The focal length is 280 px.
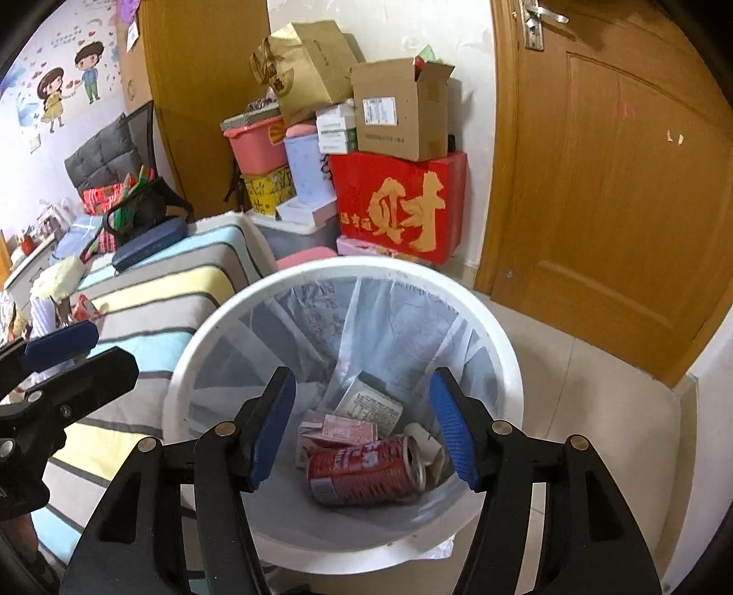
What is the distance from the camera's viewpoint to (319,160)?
0.821 m

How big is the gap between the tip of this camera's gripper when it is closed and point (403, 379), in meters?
0.155

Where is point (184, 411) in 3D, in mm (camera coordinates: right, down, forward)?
(-119, 73, 155)

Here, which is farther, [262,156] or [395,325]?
[262,156]

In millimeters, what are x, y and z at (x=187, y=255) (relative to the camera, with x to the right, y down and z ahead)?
(-226, -65, 318)

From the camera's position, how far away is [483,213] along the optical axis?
75.2 cm

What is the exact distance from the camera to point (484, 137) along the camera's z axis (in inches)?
23.77

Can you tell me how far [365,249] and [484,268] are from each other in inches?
15.32

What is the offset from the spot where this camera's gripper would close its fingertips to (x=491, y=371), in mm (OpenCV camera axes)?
(83, 6, 33)

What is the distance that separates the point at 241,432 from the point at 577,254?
82.5 centimetres

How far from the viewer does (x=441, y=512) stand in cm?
10.1

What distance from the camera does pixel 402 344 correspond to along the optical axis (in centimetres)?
26.4

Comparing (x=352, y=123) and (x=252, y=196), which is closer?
(x=352, y=123)

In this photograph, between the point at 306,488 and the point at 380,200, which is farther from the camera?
the point at 380,200

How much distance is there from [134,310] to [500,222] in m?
0.833

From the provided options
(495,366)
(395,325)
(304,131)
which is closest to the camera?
(495,366)

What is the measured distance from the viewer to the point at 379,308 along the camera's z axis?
0.261m

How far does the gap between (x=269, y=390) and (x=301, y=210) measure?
0.877m

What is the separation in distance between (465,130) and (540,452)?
2.631 feet

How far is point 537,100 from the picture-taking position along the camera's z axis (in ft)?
1.386

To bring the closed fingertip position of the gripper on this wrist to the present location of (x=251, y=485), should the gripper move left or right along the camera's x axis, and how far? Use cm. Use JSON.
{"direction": "left", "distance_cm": 3.0}

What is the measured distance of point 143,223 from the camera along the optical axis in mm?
663

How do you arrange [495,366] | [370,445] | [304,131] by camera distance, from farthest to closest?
[304,131], [370,445], [495,366]

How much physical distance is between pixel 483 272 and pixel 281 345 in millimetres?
761

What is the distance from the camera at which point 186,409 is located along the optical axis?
0.516 ft

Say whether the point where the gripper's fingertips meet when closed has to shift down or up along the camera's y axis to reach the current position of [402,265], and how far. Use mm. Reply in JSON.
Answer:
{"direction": "up", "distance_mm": 70}

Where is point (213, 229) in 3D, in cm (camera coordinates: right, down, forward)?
(-21.0, -10.8, 35.9)
